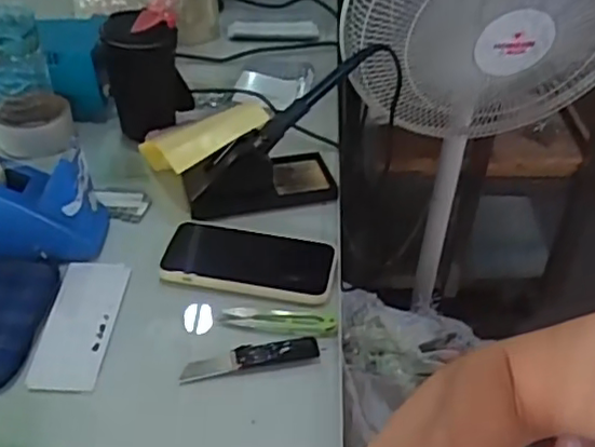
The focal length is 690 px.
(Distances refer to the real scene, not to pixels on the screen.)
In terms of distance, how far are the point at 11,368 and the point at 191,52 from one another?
0.618 metres

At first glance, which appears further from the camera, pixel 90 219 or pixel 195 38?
pixel 195 38

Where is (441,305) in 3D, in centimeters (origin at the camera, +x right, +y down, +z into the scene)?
(37.0, 21.0, 178.3)

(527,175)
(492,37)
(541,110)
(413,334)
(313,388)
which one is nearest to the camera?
(313,388)

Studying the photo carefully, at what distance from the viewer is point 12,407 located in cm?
53.4

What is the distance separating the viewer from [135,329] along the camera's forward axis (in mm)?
598

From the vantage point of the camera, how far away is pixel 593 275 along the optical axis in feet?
5.737

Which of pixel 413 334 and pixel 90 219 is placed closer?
pixel 90 219

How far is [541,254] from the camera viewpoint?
1694 mm

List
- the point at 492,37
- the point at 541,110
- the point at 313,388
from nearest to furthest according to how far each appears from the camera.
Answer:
the point at 313,388 → the point at 492,37 → the point at 541,110

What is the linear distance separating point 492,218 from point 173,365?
117.3cm

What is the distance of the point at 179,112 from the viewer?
0.885m

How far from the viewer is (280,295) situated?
25.20 inches

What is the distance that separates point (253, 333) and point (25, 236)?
0.236 meters

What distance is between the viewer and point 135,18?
74.7 cm

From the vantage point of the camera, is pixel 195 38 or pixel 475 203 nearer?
pixel 195 38

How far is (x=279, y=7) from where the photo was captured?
1.184 metres

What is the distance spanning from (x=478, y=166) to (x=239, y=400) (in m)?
1.086

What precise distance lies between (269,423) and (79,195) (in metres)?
0.275

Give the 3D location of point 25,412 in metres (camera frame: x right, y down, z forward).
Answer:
(-0.209, 0.146, 0.532)

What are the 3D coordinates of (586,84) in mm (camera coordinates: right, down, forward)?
(435, -208, 1042)

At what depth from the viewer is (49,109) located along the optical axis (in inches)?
31.60

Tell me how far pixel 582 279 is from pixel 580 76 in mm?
880
